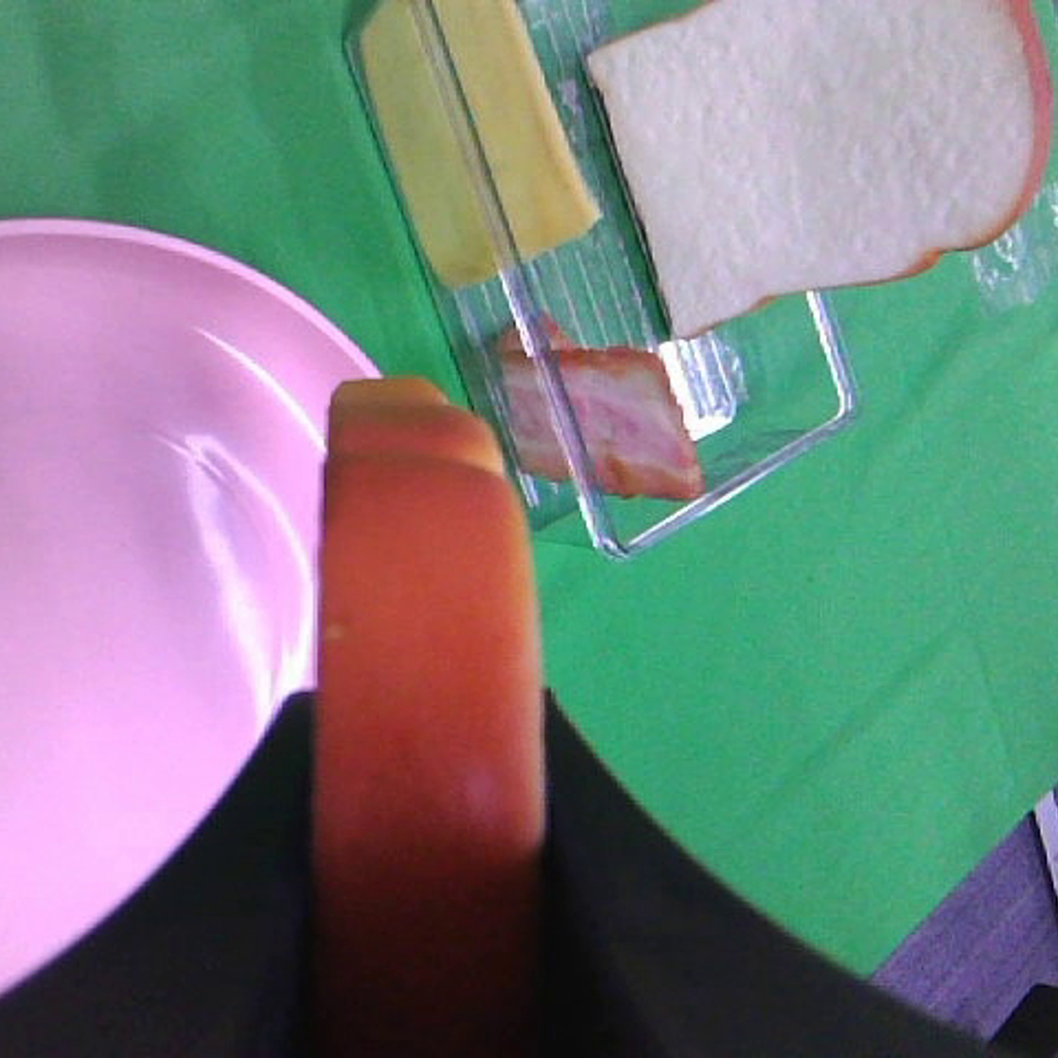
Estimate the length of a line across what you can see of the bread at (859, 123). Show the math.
Real span: about 13.4 cm
Endpoints: (628, 188), (1046, 71)
Span in the image = sqrt((1046 - 628)^2 + (188 - 71)^2) = 434 px
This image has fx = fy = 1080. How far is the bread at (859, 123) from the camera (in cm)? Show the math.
Depth = focal length * real span / span in the image = 1080 * 13.4 / 434 = 33.3 cm
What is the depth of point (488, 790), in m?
0.083
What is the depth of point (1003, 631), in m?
0.522
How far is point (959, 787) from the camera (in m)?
0.493
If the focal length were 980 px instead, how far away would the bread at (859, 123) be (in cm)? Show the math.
Depth = focal length * real span / span in the image = 980 * 13.4 / 434 = 30.3 cm
